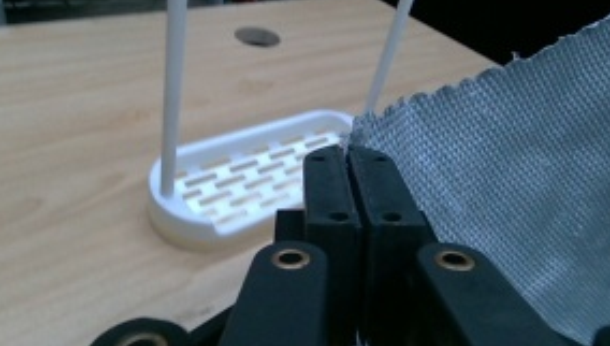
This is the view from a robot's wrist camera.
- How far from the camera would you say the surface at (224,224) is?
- Approx. 25.8 cm.
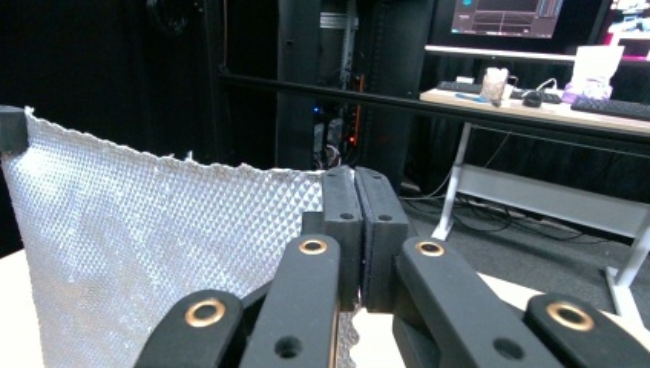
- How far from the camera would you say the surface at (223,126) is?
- Approx. 153.5 cm.
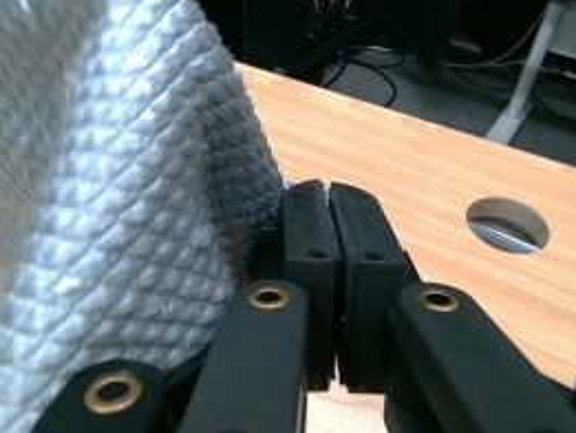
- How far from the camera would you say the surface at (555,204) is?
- Approx. 31.3 cm.
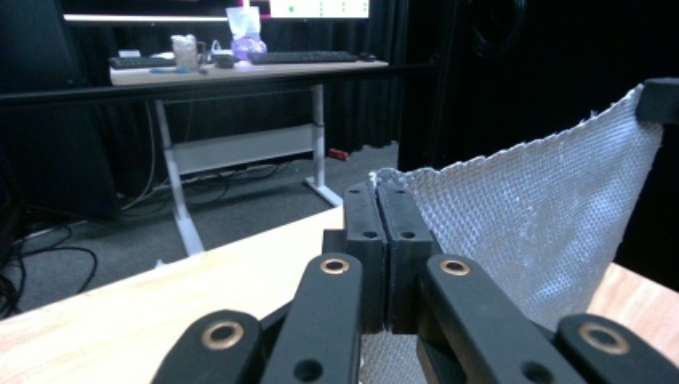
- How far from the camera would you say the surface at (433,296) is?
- Approx. 6.8 cm.
